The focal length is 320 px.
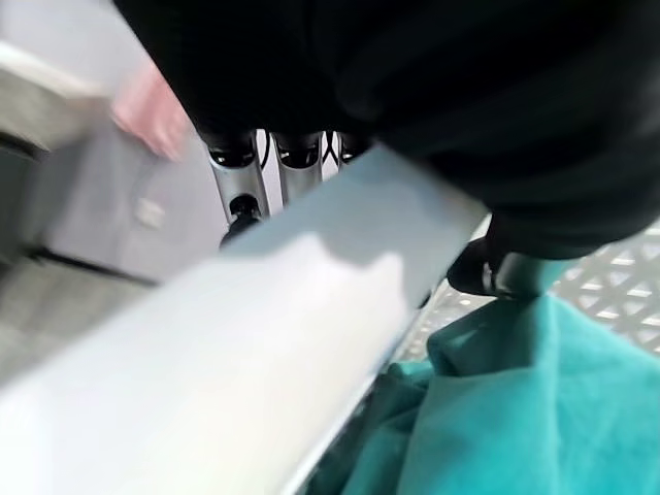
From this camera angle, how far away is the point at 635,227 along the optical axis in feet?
0.218

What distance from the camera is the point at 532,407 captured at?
0.263ft

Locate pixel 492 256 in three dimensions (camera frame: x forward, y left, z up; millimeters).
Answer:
(94, -45, 3)

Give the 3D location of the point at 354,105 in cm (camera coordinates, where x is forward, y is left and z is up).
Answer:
(6.7, -0.4, 3.3)

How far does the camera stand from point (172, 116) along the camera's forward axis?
2.813ft

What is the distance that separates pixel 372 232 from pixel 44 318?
117.0 cm

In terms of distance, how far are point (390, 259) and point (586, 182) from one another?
0.038 m

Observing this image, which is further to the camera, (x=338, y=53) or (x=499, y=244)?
(x=499, y=244)

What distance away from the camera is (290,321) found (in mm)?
64

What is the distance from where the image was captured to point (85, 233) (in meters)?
0.920

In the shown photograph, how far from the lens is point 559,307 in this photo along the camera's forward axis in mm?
95

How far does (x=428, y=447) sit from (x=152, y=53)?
0.111 metres

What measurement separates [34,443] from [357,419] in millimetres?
78

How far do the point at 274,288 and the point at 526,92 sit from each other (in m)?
0.054

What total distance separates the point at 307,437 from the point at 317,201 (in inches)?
1.91

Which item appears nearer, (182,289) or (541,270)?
(182,289)

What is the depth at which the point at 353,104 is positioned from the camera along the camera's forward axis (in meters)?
0.066

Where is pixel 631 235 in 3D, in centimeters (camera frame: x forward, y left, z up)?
(6.9, -6.3, 0.7)

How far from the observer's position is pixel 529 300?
0.098 m

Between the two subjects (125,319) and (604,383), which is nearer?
(125,319)

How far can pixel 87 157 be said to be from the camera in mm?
857
